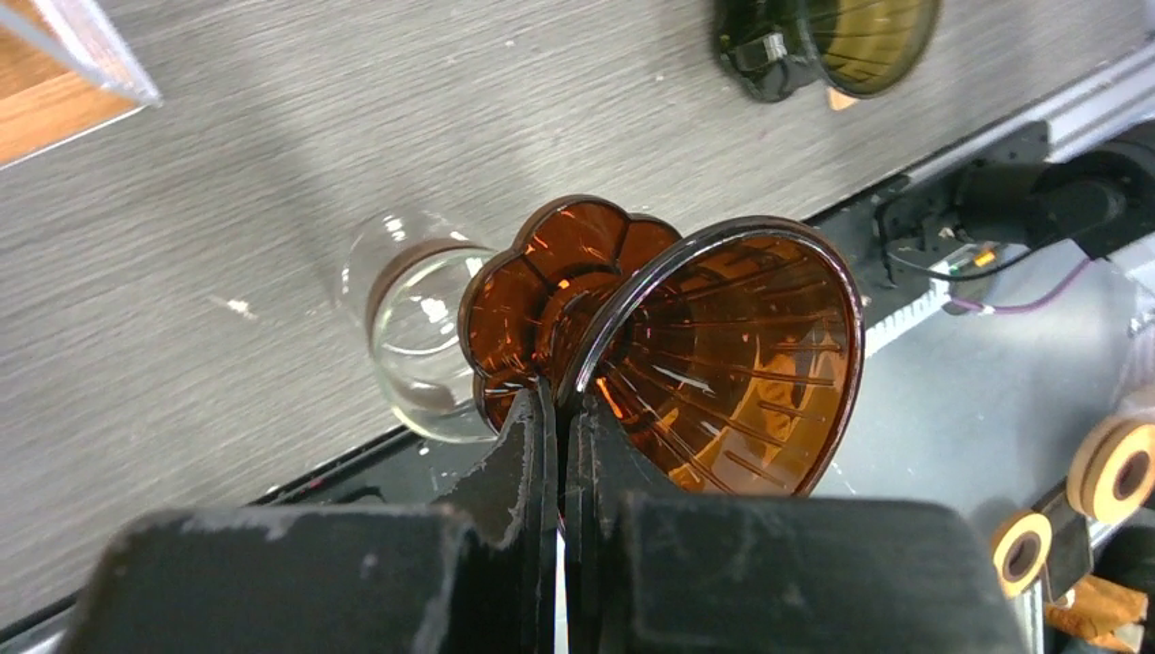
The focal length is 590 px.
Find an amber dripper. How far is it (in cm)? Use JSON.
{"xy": [699, 326], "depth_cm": 20.3}
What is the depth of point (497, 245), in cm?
34.4
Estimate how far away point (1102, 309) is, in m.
0.627
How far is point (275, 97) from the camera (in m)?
0.281
